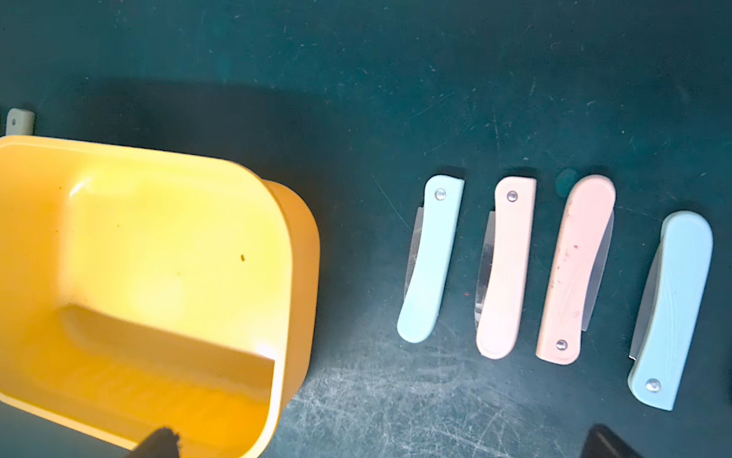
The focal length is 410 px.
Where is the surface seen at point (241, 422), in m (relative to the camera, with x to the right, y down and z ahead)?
(-0.079, 0.114, 0.262)

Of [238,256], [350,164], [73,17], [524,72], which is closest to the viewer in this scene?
[524,72]

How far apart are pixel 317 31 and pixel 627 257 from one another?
227mm

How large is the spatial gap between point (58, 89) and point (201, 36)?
143 mm

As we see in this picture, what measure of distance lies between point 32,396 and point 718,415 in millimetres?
410

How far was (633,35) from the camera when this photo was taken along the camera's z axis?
0.220 m

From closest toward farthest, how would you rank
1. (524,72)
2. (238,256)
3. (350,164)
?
(524,72), (350,164), (238,256)

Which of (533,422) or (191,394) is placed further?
(191,394)

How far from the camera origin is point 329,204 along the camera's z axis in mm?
273

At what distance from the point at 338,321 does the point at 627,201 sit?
18.3cm

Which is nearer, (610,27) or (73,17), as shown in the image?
(610,27)

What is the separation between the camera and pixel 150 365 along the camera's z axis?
12.05 inches

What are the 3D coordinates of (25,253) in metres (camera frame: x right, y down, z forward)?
(-0.256, 0.017, 0.305)

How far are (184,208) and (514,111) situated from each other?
234 millimetres

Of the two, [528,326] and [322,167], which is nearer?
[528,326]

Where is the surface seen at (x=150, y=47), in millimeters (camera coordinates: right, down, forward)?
(-164, -128, 308)

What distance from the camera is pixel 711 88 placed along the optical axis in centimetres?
21.2

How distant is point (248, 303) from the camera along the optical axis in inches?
11.34

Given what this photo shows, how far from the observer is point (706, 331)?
0.718ft

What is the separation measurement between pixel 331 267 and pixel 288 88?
4.59 inches

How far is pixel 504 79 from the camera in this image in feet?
0.786

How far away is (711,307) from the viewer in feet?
0.714

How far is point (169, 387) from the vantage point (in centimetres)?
29.1
